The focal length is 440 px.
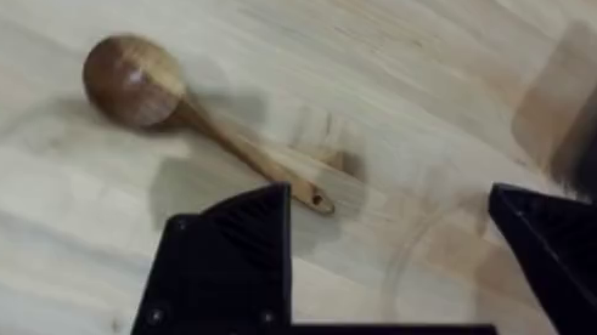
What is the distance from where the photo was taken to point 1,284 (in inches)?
13.34

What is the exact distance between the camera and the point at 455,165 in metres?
0.46

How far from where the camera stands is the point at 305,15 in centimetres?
41.1

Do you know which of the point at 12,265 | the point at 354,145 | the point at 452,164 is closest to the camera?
the point at 12,265

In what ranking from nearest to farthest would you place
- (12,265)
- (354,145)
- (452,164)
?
(12,265)
(354,145)
(452,164)

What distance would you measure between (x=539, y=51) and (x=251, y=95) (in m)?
0.33

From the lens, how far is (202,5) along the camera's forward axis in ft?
1.25

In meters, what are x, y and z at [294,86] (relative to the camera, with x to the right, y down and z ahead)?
(-0.003, -0.074, 0.409)

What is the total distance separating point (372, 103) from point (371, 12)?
0.288 ft

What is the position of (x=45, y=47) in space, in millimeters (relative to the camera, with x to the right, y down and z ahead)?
(-199, -94, 346)

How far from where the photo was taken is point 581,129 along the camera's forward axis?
1.690 feet

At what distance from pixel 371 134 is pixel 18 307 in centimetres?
33.6

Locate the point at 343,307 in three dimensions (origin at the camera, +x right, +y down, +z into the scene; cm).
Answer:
(4.3, 13.6, 42.8)

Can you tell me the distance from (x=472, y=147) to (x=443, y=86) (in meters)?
0.07

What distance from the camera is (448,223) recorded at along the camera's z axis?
463 mm

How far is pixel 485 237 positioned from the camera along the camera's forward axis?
0.48 meters

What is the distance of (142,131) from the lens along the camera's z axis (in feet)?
1.21

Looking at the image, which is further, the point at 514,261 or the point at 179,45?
the point at 514,261

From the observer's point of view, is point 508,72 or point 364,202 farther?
point 508,72

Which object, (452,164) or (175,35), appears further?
(452,164)

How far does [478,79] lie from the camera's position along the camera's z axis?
470 millimetres

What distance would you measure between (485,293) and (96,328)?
387 millimetres

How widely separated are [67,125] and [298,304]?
0.25 metres
